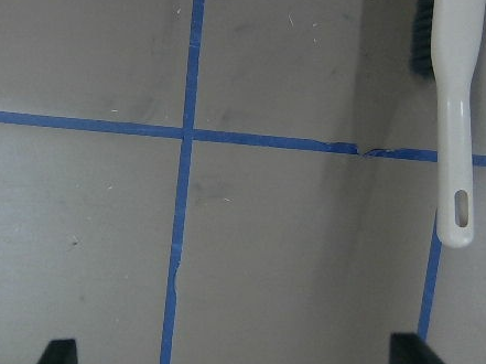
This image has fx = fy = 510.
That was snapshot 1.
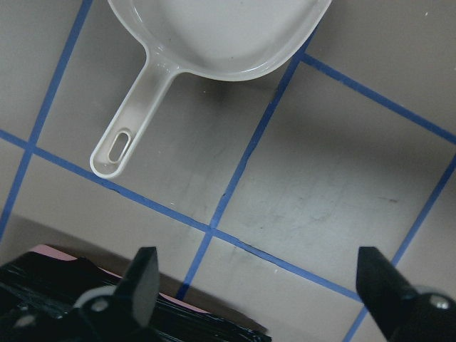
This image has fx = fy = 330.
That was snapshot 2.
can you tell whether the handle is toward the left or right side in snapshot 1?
right
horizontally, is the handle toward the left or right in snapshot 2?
left
